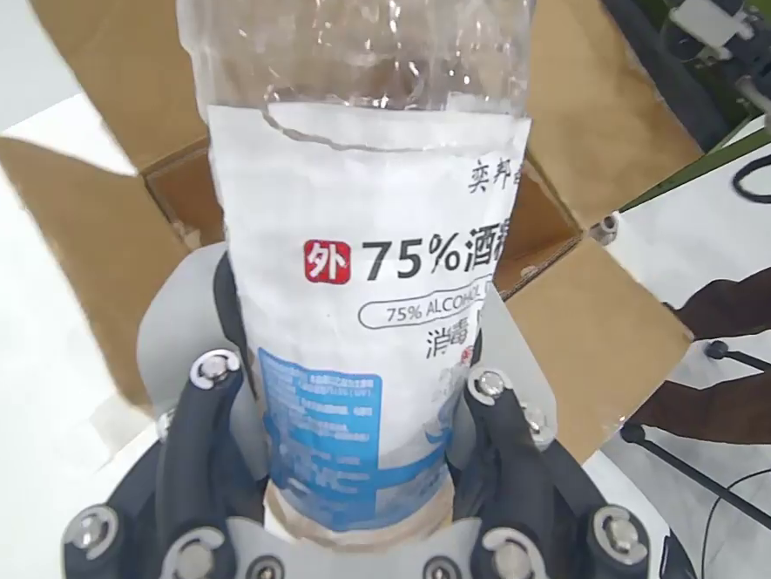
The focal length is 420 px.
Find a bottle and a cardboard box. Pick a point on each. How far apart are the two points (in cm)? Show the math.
Bottle: pixel (352, 21), depth ≈ 6.0 cm
Cardboard box: pixel (604, 139), depth ≈ 37.2 cm
Offset across the image ≈ 24.2 cm
Depth offset = 37.2 − 6.0 = 31.2 cm
Total distance = √(offset across the image² + depth offset²) = √(24.2² + 31.2²) = 39.5 cm
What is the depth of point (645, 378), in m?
0.31
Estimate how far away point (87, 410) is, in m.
0.40
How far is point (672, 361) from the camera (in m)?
0.32
